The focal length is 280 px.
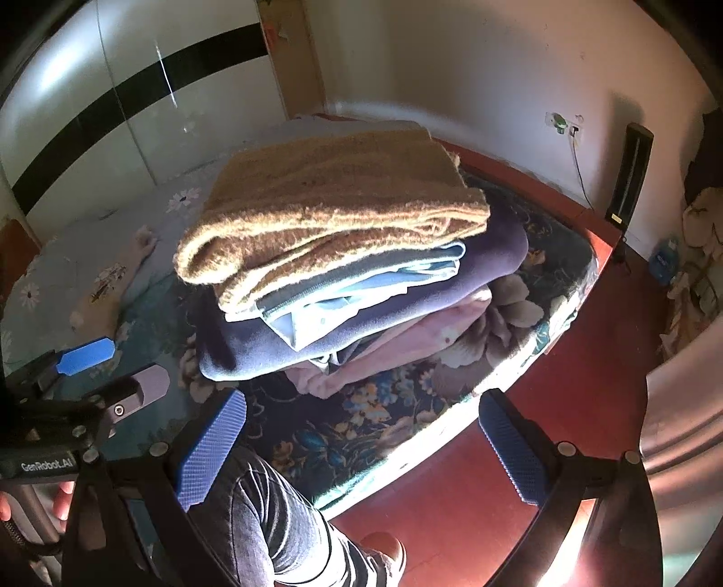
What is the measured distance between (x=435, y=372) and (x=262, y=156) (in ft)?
1.146

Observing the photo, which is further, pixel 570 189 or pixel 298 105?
pixel 298 105

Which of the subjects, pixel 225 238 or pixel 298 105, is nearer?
pixel 225 238

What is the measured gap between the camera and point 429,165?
244 millimetres

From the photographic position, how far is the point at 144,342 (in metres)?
0.447

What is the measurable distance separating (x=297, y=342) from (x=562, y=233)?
0.582 m

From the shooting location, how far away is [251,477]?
0.243 m

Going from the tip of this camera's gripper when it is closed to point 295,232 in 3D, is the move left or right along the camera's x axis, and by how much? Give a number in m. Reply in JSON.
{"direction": "left", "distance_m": 0.051}

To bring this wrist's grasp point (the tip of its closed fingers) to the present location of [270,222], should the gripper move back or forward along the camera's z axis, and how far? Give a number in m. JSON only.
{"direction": "forward", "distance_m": 0.047}

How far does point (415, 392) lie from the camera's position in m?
0.349

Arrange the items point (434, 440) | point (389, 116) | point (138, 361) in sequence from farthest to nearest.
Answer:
point (389, 116) → point (138, 361) → point (434, 440)

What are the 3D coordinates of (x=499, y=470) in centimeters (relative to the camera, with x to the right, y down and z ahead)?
(38.6, 44.7, 60.5)

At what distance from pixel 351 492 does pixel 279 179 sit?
1.224 ft

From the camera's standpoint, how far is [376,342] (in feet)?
1.150

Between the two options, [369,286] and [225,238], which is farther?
[369,286]

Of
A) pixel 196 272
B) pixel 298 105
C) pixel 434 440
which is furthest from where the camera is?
pixel 298 105

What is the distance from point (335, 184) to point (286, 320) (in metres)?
0.132

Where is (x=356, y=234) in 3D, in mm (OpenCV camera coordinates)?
(-3, -60, 216)

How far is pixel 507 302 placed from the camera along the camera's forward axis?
39.9 centimetres

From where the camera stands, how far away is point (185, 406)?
348mm

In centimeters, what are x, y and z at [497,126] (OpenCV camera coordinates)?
(89.8, -119.5, 135.3)

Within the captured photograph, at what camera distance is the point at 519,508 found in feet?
1.720

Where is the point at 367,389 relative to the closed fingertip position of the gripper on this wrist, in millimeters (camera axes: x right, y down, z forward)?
(9, 70, 229)

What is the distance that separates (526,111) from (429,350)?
168.3 cm

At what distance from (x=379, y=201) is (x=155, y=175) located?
1.951 metres

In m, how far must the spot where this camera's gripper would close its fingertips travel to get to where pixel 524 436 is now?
0.077

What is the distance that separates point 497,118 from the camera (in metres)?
1.297
